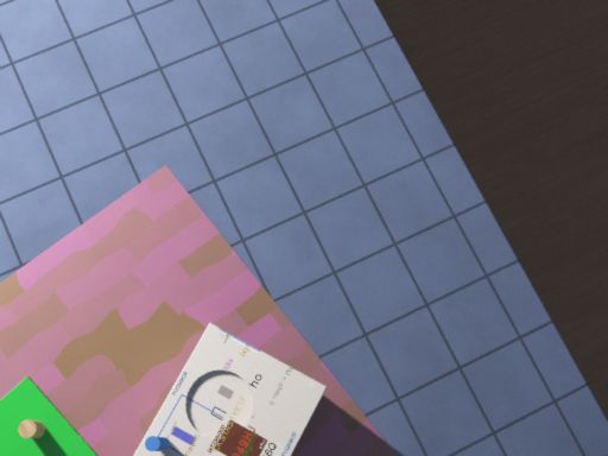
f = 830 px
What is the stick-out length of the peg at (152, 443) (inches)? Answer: 2.5 inches
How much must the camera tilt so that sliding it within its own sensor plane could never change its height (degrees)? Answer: 15 degrees
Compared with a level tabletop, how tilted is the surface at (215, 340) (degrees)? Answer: 0 degrees
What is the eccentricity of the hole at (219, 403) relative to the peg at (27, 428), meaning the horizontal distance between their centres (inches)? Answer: 5.7 inches
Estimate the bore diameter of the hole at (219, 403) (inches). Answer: 1.9 inches
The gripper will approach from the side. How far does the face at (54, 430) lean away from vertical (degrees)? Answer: 90 degrees
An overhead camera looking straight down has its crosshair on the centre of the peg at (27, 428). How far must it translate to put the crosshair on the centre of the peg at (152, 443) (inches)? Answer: 4.1 inches
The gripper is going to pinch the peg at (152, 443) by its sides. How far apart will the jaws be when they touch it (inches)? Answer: 0.4 inches
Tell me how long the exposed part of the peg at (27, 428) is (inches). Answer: 1.0 inches
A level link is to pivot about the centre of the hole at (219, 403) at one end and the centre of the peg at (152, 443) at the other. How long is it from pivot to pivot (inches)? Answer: 1.9 inches
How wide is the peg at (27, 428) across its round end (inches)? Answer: 0.5 inches
